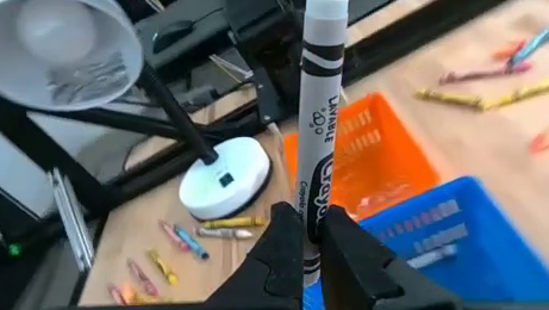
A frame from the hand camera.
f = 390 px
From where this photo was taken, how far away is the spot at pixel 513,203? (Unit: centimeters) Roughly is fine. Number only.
30
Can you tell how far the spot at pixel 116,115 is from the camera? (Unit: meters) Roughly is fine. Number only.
0.54
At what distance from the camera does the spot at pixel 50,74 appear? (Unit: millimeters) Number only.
364
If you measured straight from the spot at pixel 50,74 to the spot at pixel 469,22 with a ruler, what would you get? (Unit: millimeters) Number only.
508
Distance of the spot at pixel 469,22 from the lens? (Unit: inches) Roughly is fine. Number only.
20
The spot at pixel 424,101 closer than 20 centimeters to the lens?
No
